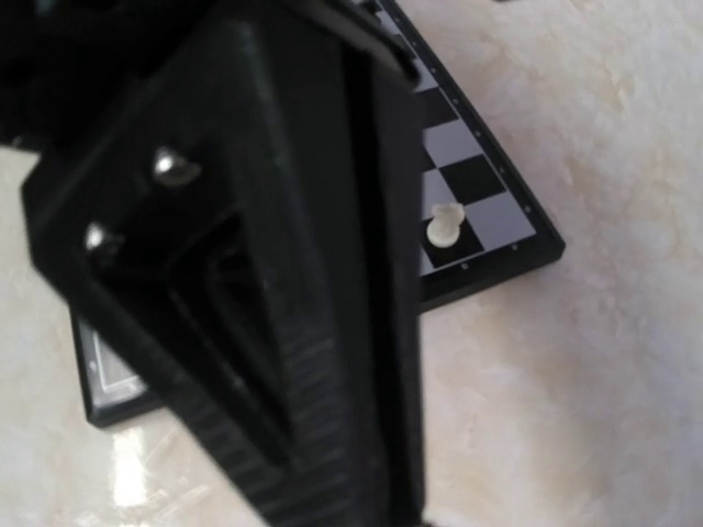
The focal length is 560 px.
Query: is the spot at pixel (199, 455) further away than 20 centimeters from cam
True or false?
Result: true
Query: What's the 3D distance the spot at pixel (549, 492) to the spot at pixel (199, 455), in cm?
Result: 18.0
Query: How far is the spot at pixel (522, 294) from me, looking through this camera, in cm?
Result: 31.2
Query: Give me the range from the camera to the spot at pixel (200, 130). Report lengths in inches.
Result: 2.9
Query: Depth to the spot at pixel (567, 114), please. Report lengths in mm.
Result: 376
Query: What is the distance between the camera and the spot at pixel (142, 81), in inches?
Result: 3.0
